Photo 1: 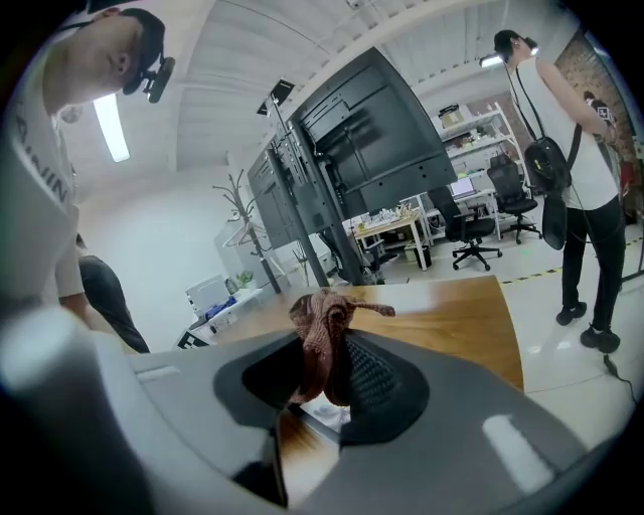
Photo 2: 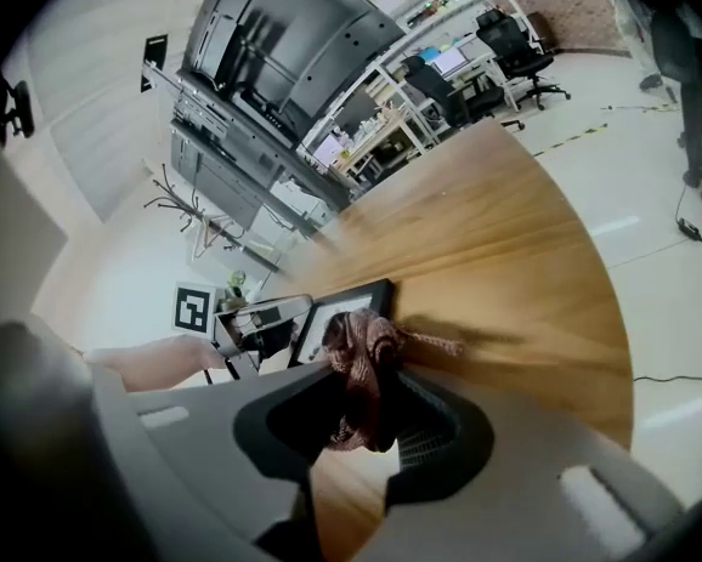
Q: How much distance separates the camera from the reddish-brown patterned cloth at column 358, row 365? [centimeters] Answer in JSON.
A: {"estimate_cm": 9.3}
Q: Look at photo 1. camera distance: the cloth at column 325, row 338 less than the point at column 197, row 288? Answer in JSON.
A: {"estimate": true}
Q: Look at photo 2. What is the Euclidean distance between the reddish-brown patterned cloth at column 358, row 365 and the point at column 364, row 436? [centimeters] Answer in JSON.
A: {"estimate_cm": 3.9}
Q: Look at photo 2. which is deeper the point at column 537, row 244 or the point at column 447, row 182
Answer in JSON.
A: {"estimate": "point at column 447, row 182"}
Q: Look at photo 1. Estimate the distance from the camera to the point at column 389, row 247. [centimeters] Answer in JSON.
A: {"estimate_cm": 300.7}
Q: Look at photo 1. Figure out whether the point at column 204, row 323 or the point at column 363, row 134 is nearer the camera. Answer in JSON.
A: {"estimate": "point at column 363, row 134"}
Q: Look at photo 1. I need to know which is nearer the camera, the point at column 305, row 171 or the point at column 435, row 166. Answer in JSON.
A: {"estimate": "point at column 435, row 166"}
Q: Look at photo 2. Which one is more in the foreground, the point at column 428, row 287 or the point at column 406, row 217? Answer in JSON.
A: {"estimate": "point at column 428, row 287"}
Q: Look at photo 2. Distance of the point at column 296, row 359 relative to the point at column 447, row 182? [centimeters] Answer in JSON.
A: {"estimate_cm": 31.7}
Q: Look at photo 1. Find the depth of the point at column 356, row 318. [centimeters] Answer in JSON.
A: {"estimate_cm": 40.1}
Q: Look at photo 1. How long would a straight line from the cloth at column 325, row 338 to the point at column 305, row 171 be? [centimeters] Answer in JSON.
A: {"estimate_cm": 68.7}
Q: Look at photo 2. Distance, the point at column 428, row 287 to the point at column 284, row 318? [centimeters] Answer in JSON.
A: {"estimate_cm": 19.2}
